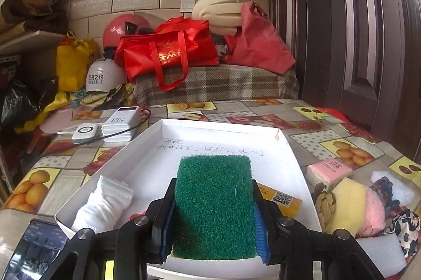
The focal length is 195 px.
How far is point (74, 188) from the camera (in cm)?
23.4
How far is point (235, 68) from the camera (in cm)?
77.9
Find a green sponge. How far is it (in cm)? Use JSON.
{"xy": [214, 207], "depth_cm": 9.1}
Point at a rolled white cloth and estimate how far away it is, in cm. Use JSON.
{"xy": [105, 207], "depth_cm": 17.4}
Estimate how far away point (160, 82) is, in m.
0.70
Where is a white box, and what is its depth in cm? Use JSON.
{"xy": [291, 153], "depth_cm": 27.9}
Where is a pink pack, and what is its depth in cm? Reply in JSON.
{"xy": [328, 171], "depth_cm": 25.4}
